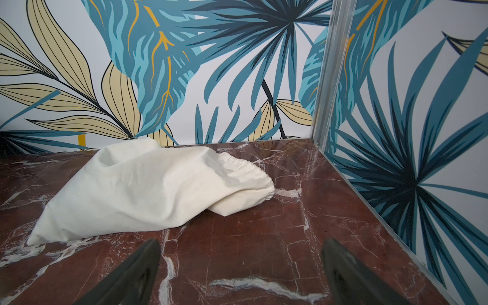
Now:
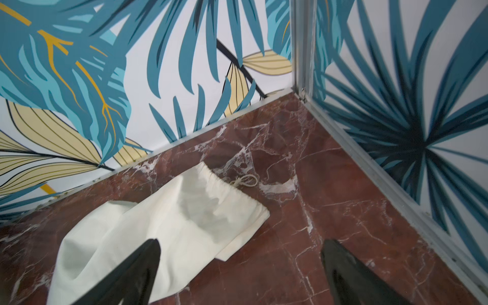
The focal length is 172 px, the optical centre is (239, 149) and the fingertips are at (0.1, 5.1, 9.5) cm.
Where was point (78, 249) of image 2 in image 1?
[110, 157]
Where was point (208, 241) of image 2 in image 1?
[220, 183]
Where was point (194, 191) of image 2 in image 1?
[214, 161]
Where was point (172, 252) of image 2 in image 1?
[184, 188]
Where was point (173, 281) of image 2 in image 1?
[173, 214]
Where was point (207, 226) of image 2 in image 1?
[221, 176]
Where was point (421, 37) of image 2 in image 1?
[408, 98]
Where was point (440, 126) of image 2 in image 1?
[426, 164]
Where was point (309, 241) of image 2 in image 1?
[303, 236]
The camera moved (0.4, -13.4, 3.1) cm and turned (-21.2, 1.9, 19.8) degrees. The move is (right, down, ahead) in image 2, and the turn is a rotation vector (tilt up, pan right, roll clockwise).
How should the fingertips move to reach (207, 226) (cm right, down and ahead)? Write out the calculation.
In image 1: (221, 176)
Lens distortion: small
Corrected for the turn = (221, 176) rotated by (21.2, -1.9, -19.8) degrees = (214, 118)
Shift in y = 118 - 226 = -108 px
Pixels from centre = 118 - 149 = -31 px
Depth = (focal length × move down - pixels from centre × move ahead) / shift = (172 × (-13.4) - (-31) × 3.1) / (-108) = (-2304.8 - (-96.1)) / (-108) = -2208.7 / (-108) = 20.5 cm
Right of the camera ≈ -3.8 cm
Down from the camera ≈ 8.5 cm
From the fingertips = (right, down, depth) - fingertips = (-3.8, 8.5, 20.5) - (0.1, 5.1, 9.5) = (-3.9, 3.4, 11.0) cm
If I closed now, would that point be between the fingertips? no
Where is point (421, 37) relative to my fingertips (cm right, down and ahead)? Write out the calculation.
In image 1: (408, 98)
Lens distortion: small
Corrected for the turn = (408, 98) rotated by (21.2, -1.9, -19.8) degrees = (398, -54)
Shift in y = -54 - 37 = -91 px
Pixels from centre = -54 - 149 = -203 px
Depth = (focal length × move down - pixels from centre × move ahead) / shift = (172 × (-13.4) - (-203) × 3.1) / (-91) = (-2304.8 - (-629.3)) / (-91) = -1675.5 / (-91) = 18.4 cm
Right of the camera ≈ 19.5 cm
Down from the camera ≈ -11.2 cm
From the fingertips = (right, down, depth) - fingertips = (19.5, -11.2, 18.4) - (0.1, 5.1, 9.5) = (19.4, -16.3, 8.9) cm
If I closed now, would that point be between the fingertips? no
